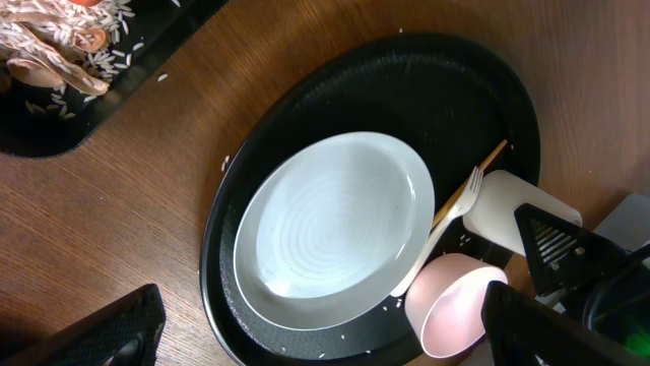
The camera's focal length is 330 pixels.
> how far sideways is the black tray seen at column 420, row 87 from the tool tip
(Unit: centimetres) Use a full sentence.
Relative to the jaws, the side-to-side position of the black tray seen at column 420, row 87 is 7.9 centimetres to the right.
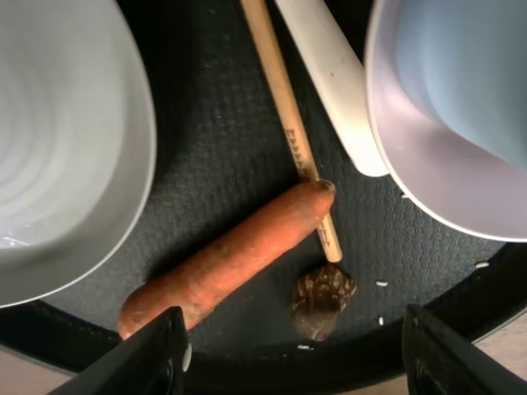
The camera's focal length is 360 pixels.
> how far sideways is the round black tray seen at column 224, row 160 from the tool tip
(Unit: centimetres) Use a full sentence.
Relative to the jaws, the side-to-side position of the round black tray seen at column 224, row 160 is 3.2 centimetres to the left.
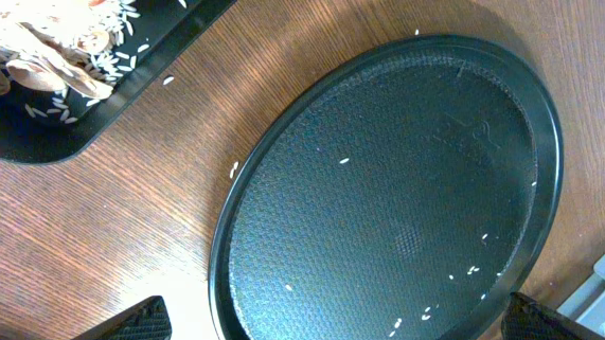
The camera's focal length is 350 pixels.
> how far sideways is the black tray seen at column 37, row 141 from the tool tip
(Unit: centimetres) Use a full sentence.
Relative to the jaws, the side-to-side position of the black tray seen at column 37, row 141 is 14.9 centimetres to the left.
